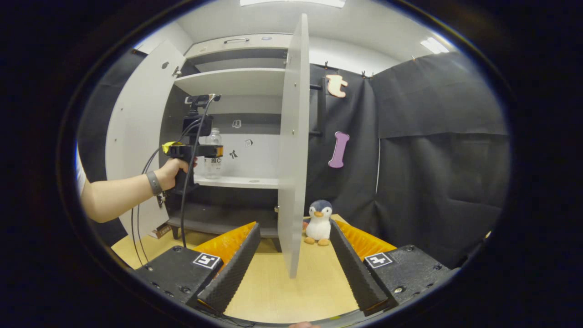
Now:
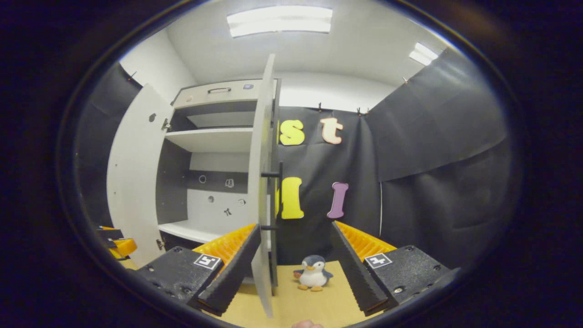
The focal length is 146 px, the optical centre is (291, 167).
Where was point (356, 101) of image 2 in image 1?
[362, 66]
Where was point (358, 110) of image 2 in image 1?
[363, 73]
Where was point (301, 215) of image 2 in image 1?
hidden
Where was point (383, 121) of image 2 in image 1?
[387, 86]
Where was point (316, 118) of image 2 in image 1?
[322, 74]
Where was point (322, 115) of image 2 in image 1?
[328, 72]
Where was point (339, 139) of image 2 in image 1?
[343, 94]
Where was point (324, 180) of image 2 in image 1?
[328, 129]
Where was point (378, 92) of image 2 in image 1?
[384, 62]
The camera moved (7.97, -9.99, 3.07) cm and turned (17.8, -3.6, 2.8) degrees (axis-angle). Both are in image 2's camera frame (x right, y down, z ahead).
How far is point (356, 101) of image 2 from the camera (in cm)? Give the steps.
Match in image 1: (362, 66)
Lens distortion: too large to triangulate
Depth: about 120.8 cm
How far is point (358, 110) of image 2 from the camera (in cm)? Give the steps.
Match in image 1: (363, 73)
Lens distortion: too large to triangulate
Depth: about 108.3 cm
